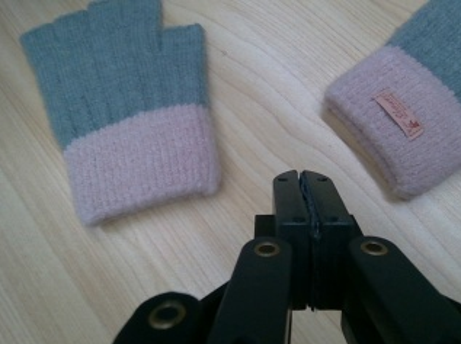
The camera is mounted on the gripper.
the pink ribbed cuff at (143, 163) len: 8 centimetres
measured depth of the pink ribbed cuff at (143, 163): 18 centimetres
